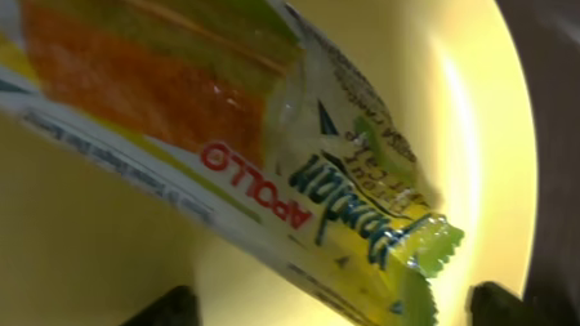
The distance from the camera to point (351, 86) comes out to 9.8 centimetres.
distance from point (166, 14) to point (557, 293) is roughly 21.7 centimetres
Point (259, 84) has a depth from the camera of 8.6 centimetres.
Measured point to point, point (290, 48) and point (351, 86) are 1.8 centimetres apart.
Measured from the camera, point (549, 80) is 16.0 centimetres away.
Point (290, 48) is at a depth of 8.9 centimetres.
Along the camera's viewing axis, point (557, 293) is 19.6 centimetres out.
